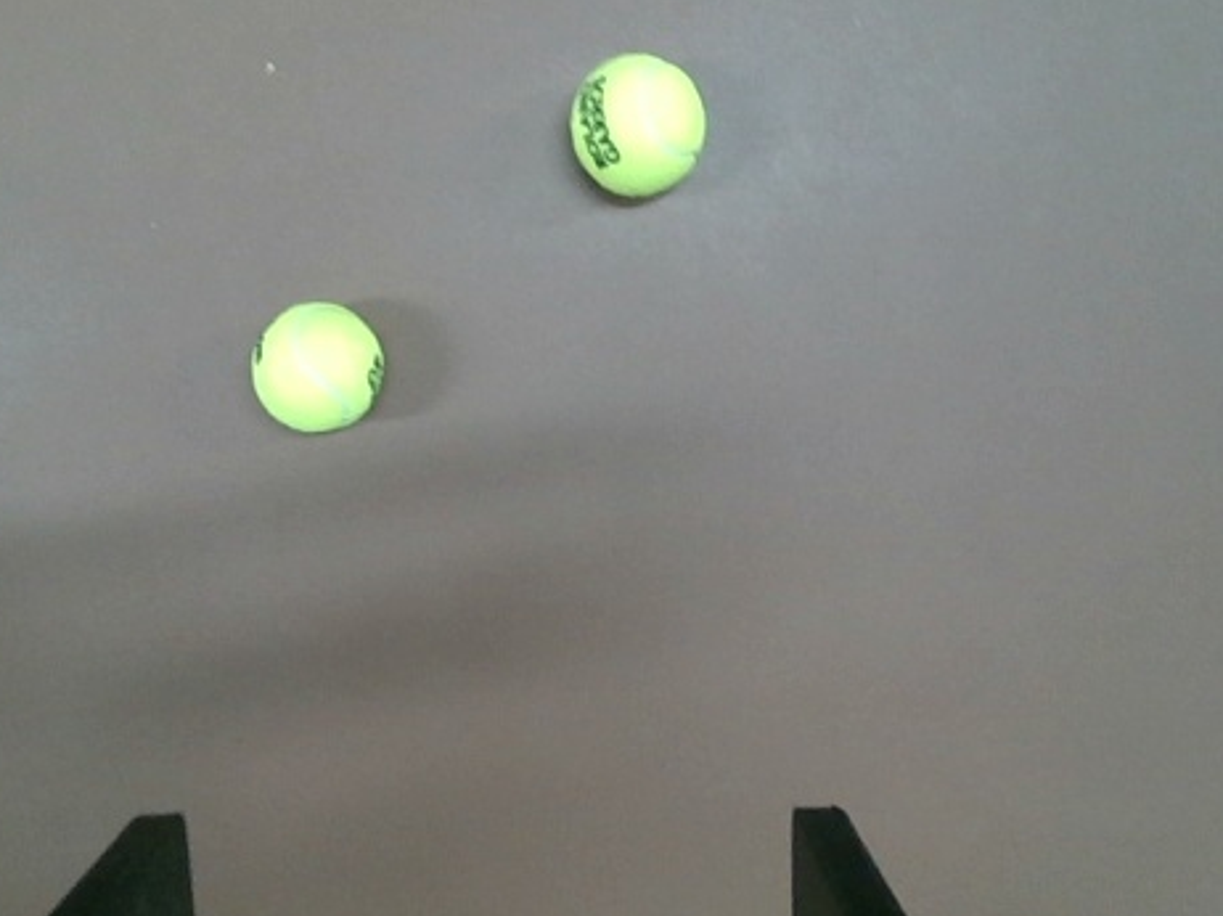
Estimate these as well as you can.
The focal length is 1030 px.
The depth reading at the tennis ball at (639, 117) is 49.4 cm.
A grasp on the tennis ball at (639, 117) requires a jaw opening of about 6.5 cm.
